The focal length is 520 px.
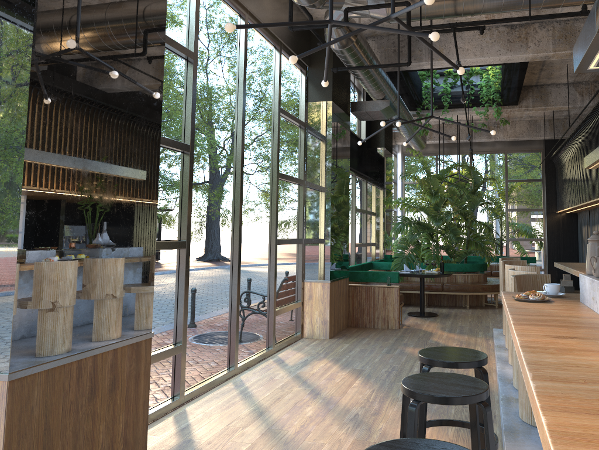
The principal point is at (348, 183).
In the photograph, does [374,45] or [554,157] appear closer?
[374,45]

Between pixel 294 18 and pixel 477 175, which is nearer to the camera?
pixel 294 18

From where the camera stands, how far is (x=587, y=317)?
2263 millimetres

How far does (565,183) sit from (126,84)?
37.7 feet

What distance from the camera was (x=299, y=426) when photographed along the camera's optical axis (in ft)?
12.5

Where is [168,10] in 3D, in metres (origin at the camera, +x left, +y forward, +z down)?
(1.48, 4.27, -1.42)

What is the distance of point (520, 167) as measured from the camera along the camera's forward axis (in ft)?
47.6

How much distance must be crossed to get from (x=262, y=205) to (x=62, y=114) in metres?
3.49

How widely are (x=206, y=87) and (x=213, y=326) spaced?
2.24 metres

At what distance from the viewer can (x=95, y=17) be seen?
2.84m

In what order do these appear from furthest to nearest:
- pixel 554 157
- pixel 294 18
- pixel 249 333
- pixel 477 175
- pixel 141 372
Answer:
pixel 554 157
pixel 477 175
pixel 294 18
pixel 249 333
pixel 141 372

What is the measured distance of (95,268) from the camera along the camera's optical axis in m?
2.82

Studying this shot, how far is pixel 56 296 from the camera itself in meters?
2.55

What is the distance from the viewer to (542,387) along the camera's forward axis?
3.98 feet

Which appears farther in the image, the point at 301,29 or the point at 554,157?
the point at 554,157

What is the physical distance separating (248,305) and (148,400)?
241 cm

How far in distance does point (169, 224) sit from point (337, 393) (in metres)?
2.08

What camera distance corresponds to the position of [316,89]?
24.3ft

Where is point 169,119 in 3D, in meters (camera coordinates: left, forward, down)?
(1.47, 4.26, -0.53)

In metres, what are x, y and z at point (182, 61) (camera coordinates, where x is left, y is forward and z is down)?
(1.43, 4.46, -1.04)

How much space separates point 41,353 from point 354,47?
14.8 feet

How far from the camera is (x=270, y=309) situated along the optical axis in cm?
616

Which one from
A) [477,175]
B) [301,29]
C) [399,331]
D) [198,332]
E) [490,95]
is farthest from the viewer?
[477,175]
